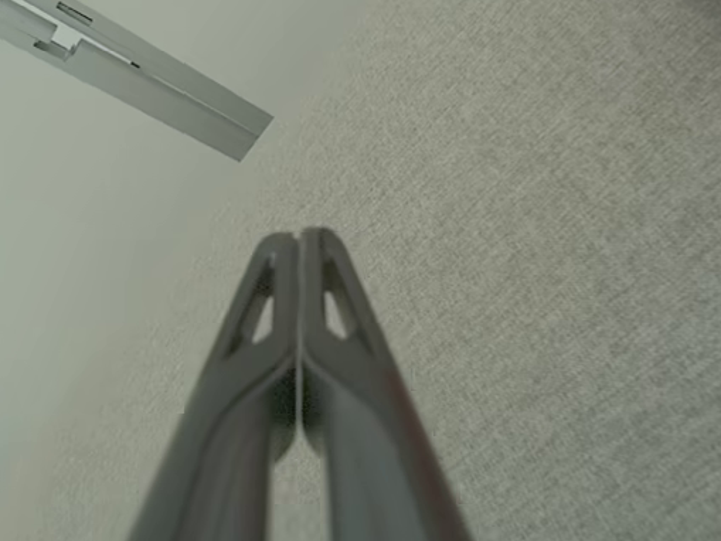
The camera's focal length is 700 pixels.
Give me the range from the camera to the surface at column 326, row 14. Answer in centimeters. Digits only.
70.5
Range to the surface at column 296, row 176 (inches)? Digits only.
14.4
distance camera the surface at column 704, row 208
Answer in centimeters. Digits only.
17.9
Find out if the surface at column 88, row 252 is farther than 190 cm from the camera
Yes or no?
no
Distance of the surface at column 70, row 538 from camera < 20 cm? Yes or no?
no
